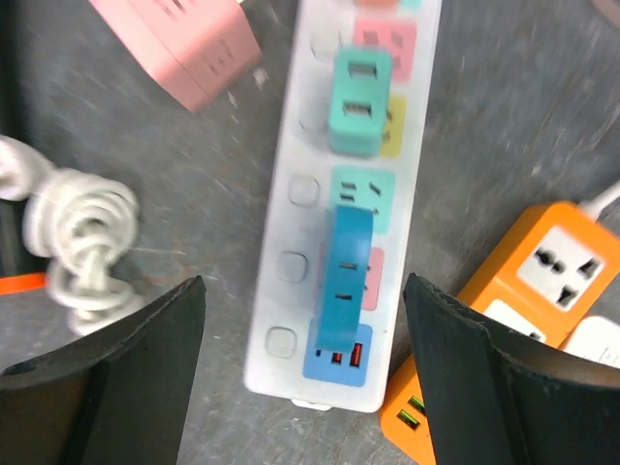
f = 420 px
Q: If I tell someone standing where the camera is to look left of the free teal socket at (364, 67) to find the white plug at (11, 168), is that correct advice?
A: yes
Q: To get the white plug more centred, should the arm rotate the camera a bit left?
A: yes
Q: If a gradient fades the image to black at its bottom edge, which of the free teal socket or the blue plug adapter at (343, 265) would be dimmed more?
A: the blue plug adapter
